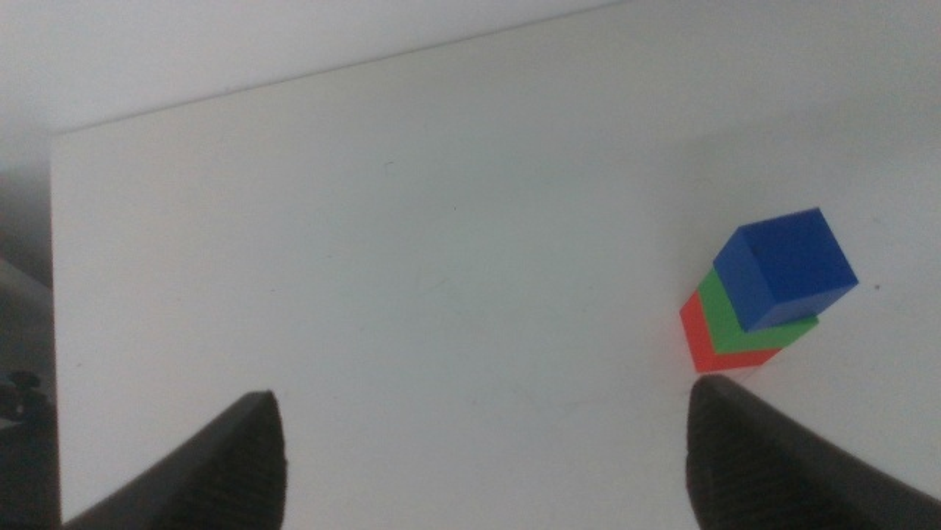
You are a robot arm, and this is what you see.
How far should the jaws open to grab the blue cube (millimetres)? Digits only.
65

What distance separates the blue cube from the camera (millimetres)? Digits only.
367

